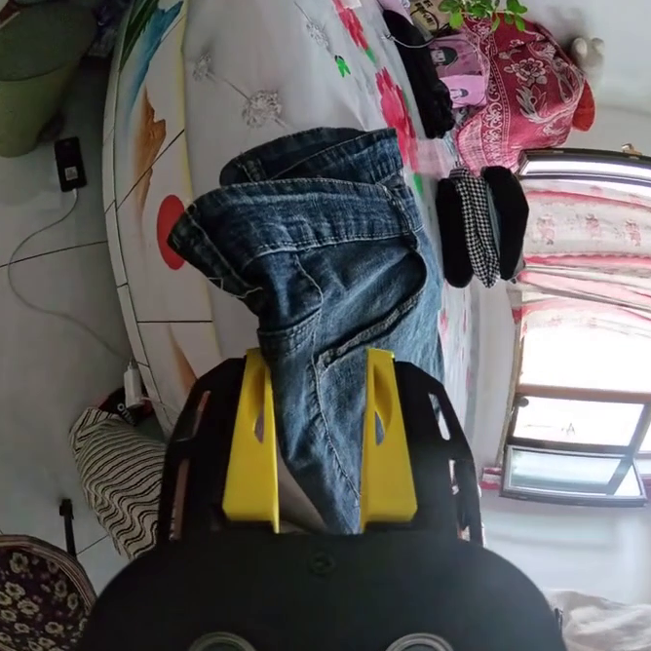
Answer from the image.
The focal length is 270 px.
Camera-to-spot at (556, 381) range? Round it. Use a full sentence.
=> The camera sees the spot at (556, 381) at a depth of 2.0 m.
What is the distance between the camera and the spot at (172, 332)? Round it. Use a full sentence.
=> From the lens, the spot at (172, 332) is about 0.4 m away.
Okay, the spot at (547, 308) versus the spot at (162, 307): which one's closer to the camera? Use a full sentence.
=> Between the spot at (547, 308) and the spot at (162, 307), the one closer to the camera is the spot at (162, 307).
